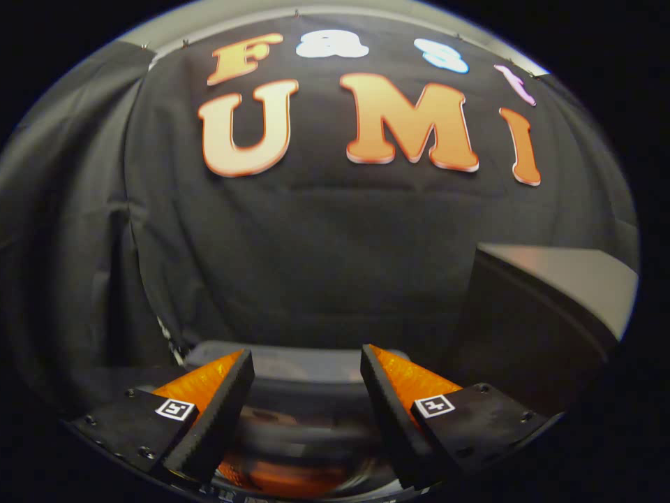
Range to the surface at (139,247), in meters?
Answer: About 0.530 m.
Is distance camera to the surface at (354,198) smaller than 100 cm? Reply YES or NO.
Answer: YES.
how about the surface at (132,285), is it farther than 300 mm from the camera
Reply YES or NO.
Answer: YES.
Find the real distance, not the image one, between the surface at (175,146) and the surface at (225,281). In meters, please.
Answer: About 0.562 m.
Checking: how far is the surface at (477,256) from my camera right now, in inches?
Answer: About 10.2 in.
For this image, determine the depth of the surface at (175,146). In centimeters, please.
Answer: About 54.0 cm.
